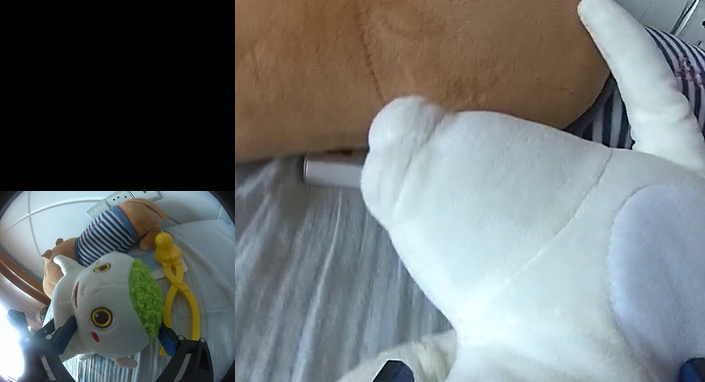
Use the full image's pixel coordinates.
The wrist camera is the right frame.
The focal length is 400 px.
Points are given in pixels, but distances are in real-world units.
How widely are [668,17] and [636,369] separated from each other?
34.7 cm

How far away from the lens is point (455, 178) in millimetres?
109

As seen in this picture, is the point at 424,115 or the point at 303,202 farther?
the point at 303,202

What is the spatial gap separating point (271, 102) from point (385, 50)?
5.1 cm

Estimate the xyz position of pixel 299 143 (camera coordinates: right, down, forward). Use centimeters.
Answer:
(-7.9, -2.4, 17.3)

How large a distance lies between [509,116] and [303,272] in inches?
4.43

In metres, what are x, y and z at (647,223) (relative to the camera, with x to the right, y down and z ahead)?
(0.047, 0.008, 0.099)

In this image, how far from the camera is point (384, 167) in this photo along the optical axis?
0.116m

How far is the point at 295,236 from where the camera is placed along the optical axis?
0.583ft

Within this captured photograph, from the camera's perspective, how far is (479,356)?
0.297 feet

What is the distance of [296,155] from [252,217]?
3.7 centimetres

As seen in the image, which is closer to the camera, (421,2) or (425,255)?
(425,255)

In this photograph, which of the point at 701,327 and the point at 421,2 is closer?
the point at 701,327

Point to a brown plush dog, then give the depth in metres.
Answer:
[295, 29], 0.132 metres

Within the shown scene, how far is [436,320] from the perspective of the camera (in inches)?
6.70

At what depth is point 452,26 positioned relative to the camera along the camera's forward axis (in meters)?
0.142

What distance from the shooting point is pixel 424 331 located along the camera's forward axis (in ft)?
0.541

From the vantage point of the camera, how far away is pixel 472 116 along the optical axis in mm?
120

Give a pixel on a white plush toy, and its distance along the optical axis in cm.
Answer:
[542,341], 8.7 cm
